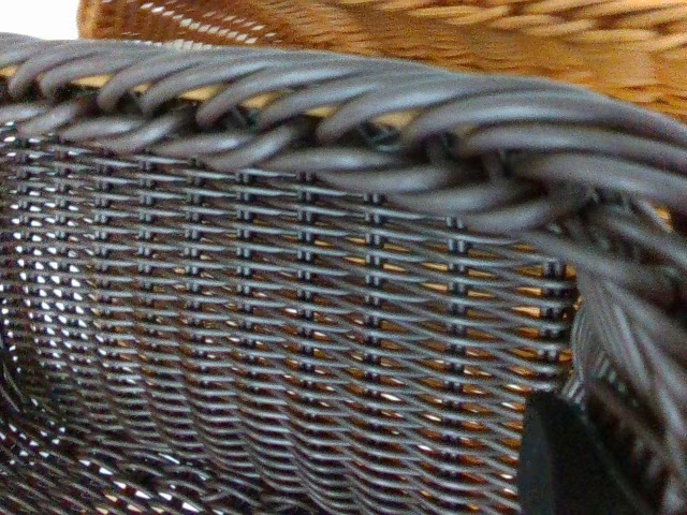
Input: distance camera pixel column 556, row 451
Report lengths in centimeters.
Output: It's 10.1 centimeters away.
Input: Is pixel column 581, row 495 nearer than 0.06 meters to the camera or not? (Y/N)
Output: N
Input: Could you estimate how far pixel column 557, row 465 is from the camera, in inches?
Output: Somewhere near 3.8 inches.
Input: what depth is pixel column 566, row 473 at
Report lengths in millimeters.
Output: I'd say 94 millimeters.
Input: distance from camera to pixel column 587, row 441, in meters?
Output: That's 0.103 meters.
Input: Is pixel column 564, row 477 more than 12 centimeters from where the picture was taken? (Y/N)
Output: N
